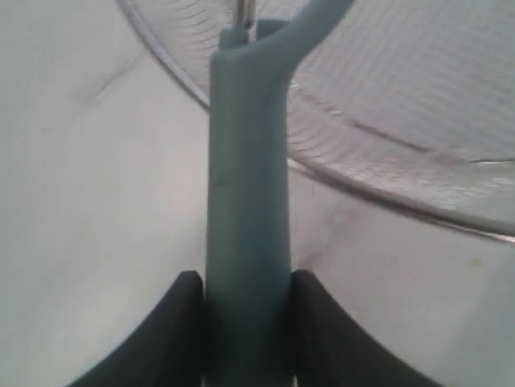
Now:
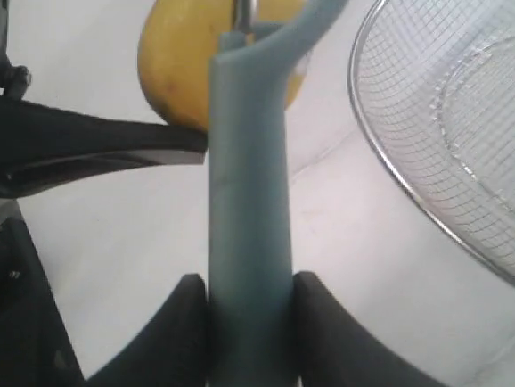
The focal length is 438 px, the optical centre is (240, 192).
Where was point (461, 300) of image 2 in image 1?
hidden
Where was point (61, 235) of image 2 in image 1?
out of view
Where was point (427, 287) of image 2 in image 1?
hidden
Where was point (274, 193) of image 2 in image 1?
moved
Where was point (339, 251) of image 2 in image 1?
[158, 169]
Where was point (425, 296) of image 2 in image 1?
hidden
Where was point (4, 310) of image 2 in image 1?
out of view
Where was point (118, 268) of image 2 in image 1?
out of view
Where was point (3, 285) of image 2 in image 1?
out of view
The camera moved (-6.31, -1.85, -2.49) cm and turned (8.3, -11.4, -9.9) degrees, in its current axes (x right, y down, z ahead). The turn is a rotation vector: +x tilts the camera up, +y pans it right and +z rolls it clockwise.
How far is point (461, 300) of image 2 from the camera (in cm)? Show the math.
In image 1: hidden, so can't triangulate
Estimated depth: about 25.4 cm
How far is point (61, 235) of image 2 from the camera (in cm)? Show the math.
In image 1: out of view, so can't triangulate
Estimated depth: about 43.6 cm
